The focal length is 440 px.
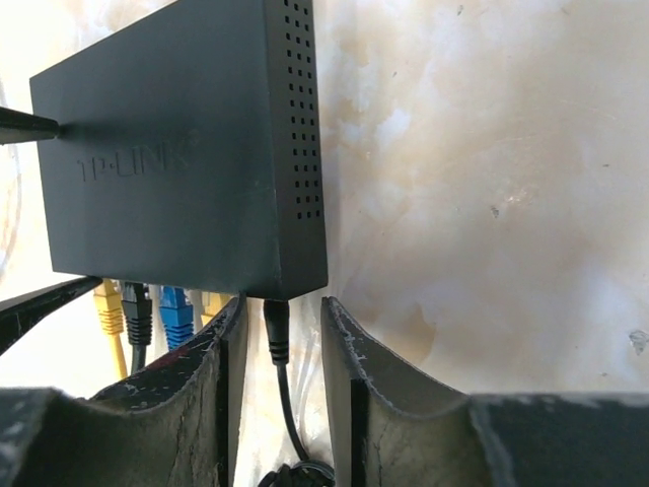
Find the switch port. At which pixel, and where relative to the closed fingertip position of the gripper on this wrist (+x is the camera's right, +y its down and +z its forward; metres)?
(275, 292), offset (-0.002, -0.006, -0.014)

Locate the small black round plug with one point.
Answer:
(277, 330)

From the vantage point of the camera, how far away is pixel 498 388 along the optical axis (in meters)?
0.125

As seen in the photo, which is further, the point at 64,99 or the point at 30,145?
the point at 30,145

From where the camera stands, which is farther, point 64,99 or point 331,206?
point 64,99

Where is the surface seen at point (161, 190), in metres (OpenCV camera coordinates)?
(-0.060, -0.020, 0.159)

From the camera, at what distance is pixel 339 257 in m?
0.150

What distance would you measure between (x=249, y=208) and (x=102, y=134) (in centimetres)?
8.8

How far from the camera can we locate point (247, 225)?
13.7cm

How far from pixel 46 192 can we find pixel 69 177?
0.027 meters

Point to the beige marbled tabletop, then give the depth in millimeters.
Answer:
(525, 203), 116 millimeters

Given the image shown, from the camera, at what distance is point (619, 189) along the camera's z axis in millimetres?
105

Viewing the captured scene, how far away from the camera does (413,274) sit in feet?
0.444

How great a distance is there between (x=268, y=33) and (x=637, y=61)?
9.1 centimetres

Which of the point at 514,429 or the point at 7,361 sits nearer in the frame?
the point at 514,429

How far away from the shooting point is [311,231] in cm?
14.1

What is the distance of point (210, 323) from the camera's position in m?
0.114

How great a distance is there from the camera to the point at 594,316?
0.362 feet

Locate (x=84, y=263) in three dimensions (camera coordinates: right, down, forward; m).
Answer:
(-0.113, 0.009, 0.199)

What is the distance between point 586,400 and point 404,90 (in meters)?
0.110
